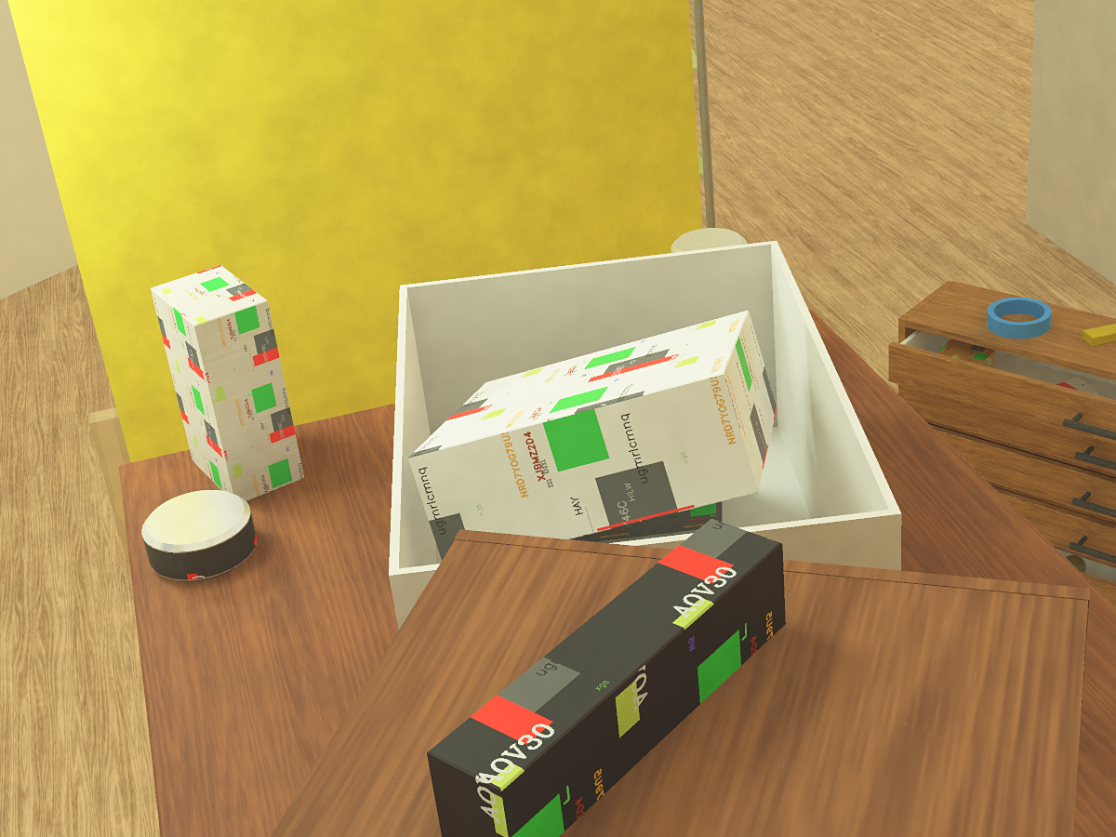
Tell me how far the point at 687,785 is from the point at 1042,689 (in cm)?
15.6

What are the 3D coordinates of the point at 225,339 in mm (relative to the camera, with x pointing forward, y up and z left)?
(1309, 62, 262)

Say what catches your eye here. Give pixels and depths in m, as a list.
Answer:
- box (610,689): 0.646 m

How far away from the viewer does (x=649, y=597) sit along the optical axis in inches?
27.38

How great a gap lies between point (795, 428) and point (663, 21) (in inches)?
25.10

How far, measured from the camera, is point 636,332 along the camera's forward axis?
4.389 feet

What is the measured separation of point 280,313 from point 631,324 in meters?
0.581

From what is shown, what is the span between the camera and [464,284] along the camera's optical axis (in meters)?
1.307

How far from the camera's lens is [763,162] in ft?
14.334

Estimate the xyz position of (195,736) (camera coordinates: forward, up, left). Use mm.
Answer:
(1120, -214, 244)

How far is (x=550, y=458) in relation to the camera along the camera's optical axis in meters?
1.022

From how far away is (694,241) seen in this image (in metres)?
1.444

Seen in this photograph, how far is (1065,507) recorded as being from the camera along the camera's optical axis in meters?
2.573

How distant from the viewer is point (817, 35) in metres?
5.249

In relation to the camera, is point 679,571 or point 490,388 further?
point 490,388

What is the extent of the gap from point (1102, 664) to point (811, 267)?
108.31 inches

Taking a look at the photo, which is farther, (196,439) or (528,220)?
(528,220)

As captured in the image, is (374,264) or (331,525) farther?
(374,264)
